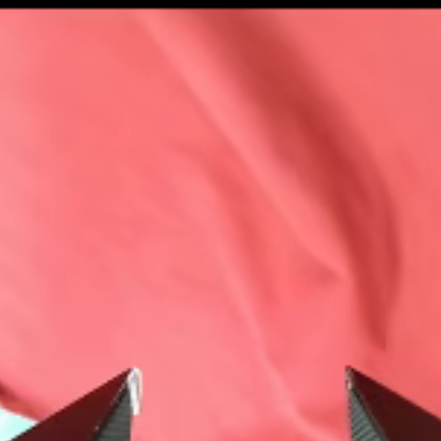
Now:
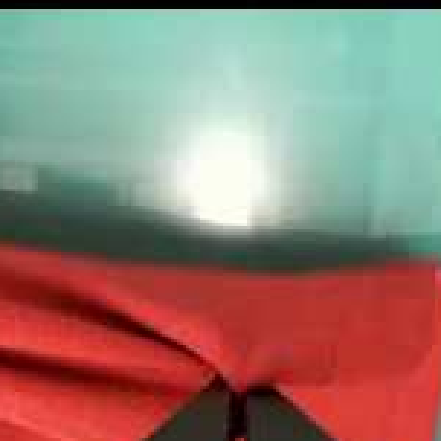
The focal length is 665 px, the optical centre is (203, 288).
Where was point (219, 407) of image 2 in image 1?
on the gripper
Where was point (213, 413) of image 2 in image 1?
on the gripper
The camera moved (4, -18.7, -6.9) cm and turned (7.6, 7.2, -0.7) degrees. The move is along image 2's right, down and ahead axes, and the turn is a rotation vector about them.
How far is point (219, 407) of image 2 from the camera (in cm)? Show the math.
Match in image 1: it moves with the camera, so can't triangulate
Depth by eye ≈ 14.0 cm
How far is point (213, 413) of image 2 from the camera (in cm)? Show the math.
Match in image 1: it moves with the camera, so can't triangulate
Depth by eye ≈ 13.7 cm
